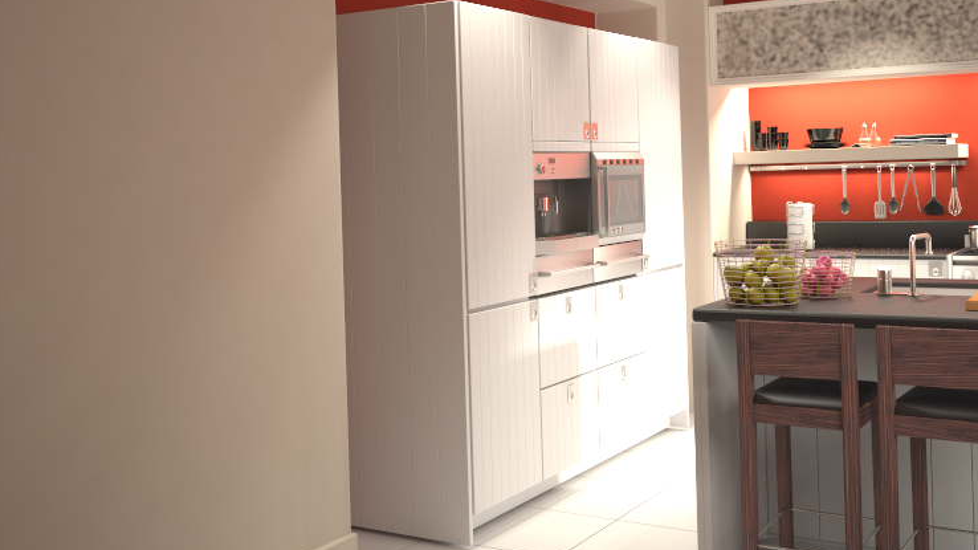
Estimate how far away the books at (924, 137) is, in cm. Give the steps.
Edges: (891, 139), (956, 137)
Actual size ≈ 40.9 cm
Apparent size = √((956 - 891)² + (139 - 137)²) = 65 px
Focal length ≈ 1180 px
Distance from the camera = focal length · actual size / apparent size = 1180 · 40.9 / 65 = 742.5 cm
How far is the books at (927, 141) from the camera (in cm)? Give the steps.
Edges: (890, 140), (956, 139)
Actual size ≈ 41.2 cm
Apparent size = √((956 - 890)² + (140 - 139)²) = 66 px
Distance from the camera = focal length · actual size / apparent size = 1180 · 41.2 / 66 = 736.6 cm
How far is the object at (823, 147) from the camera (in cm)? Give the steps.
Edges: (804, 147), (843, 147)
Actual size ≈ 25.4 cm
Apparent size = 843 - 804 = 39 px
Distance from the camera = focal length · actual size / apparent size = 1180 · 25.4 / 39 = 768.5 cm
